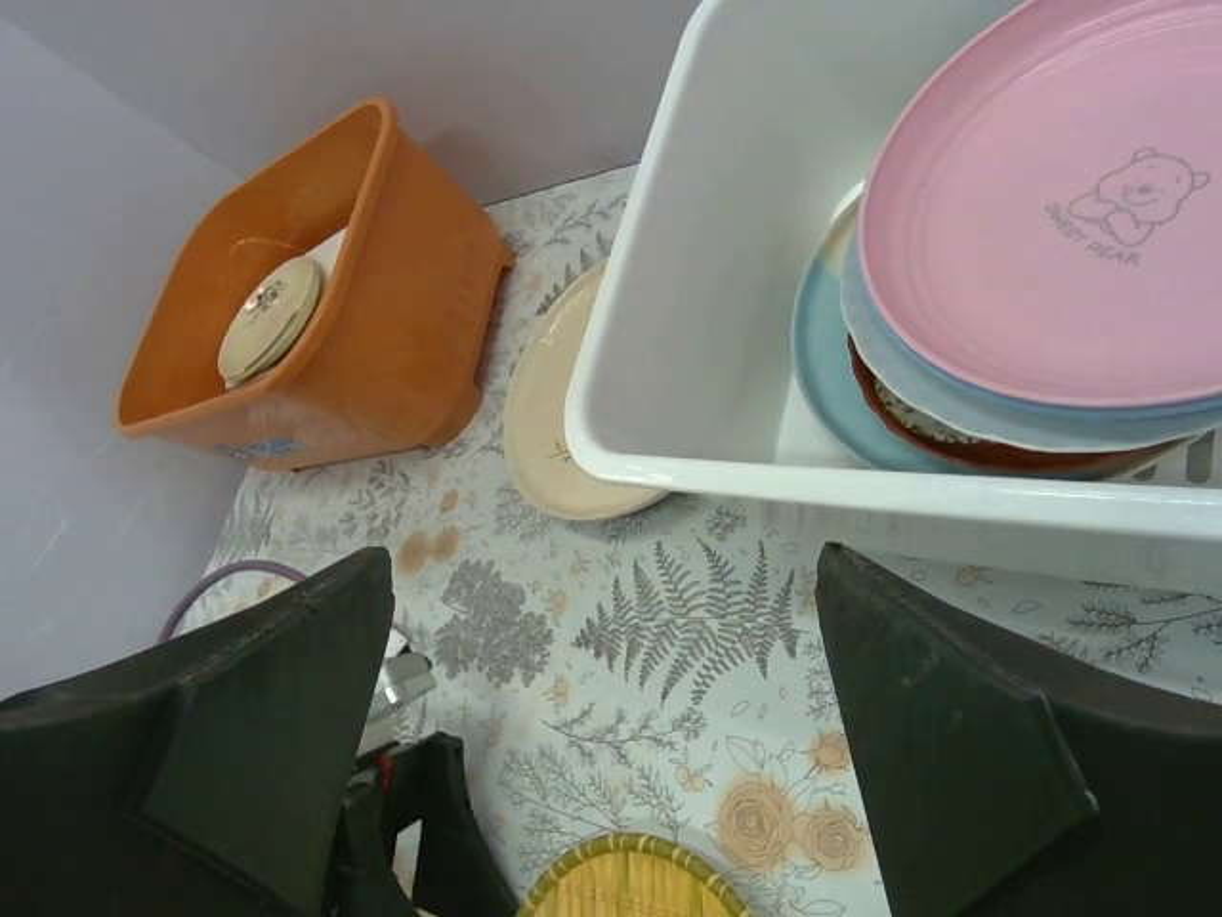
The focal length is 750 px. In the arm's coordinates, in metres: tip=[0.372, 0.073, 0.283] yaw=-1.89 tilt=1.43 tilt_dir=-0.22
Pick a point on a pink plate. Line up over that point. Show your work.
Pink plate: pixel (1041, 211)
Where the gripper would land: (958, 749)
Error right in the picture ≈ 0.099 m
Error up in the picture ≈ 0.183 m
Picture right, in the arm's axes = (cos(yaw), sin(yaw)) = (cos(-1.89), sin(-1.89)) = (-0.314, -0.949)
Picture up, in the arm's axes = (-sin(yaw), cos(yaw)) = (0.949, -0.314)
Move = error right × picture right + error up × picture up = 0.099 × (-0.314, -0.949) + 0.183 × (0.949, -0.314) = (0.143, -0.151) m
New position = tip + move = (0.372, 0.073) + (0.143, -0.151) = (0.515, -0.078) m
Length of the move = √(0.143² + (-0.151)²) = 0.208 m
Lined up to begin with (within 0.02 m)? 0.208 ≥ 0.02, so no
